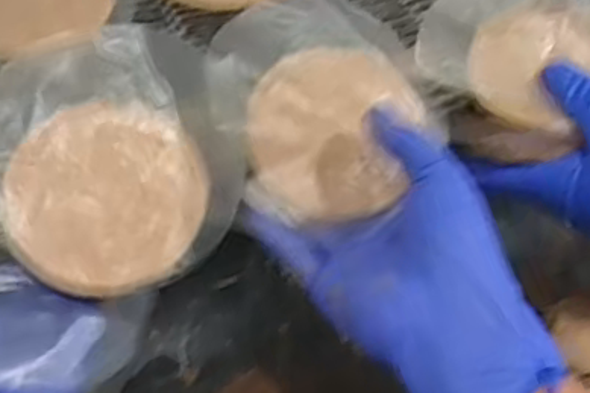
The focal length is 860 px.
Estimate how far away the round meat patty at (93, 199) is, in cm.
38.1
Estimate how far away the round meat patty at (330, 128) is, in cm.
41.0
